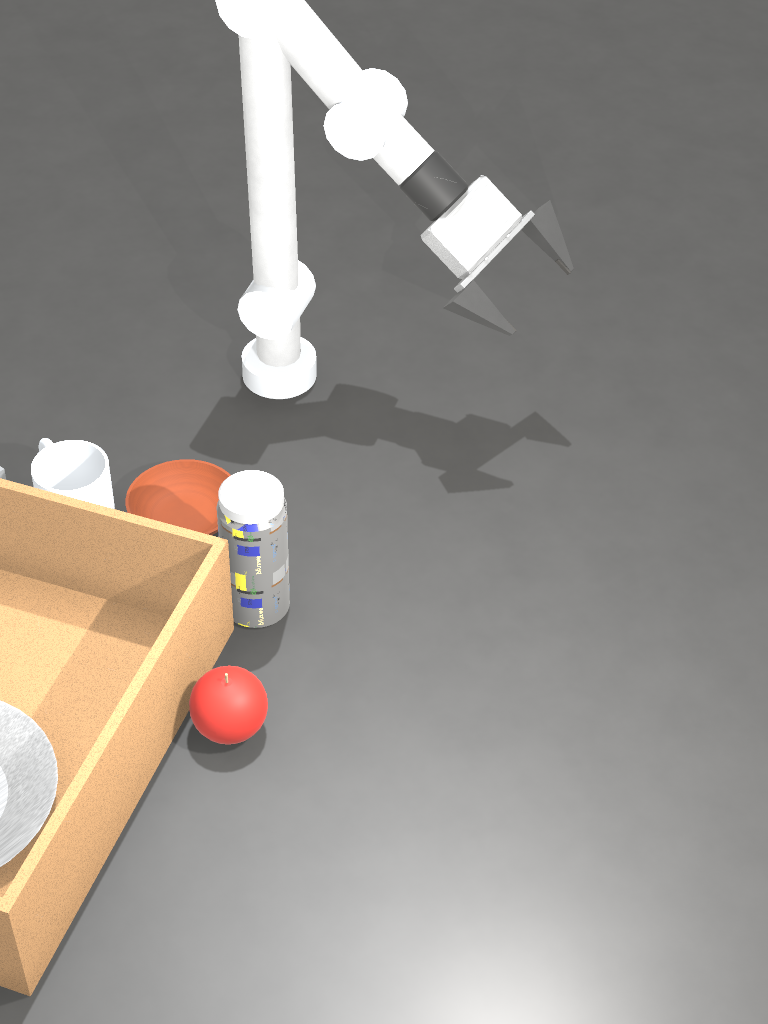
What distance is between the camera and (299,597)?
5.049 feet

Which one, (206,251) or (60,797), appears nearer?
(60,797)

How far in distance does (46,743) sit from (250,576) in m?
0.232

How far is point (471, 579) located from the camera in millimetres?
1561

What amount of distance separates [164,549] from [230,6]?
0.490 meters

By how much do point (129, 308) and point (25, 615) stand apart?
47.9 centimetres

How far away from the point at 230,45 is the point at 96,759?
1.348m

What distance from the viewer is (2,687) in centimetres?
144.9

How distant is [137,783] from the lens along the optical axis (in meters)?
1.354

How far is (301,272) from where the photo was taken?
1686 mm

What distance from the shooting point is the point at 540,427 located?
5.646 ft

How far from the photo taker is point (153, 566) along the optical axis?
4.820ft

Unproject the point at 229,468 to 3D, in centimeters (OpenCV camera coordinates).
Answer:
(-16.0, -4.5, 166.5)

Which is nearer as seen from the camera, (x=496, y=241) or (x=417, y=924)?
(x=417, y=924)

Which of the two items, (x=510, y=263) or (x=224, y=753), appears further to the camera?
(x=510, y=263)

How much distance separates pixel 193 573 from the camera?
1.456 m

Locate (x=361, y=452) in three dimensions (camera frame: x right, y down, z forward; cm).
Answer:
(-2.4, -6.3, 168.7)
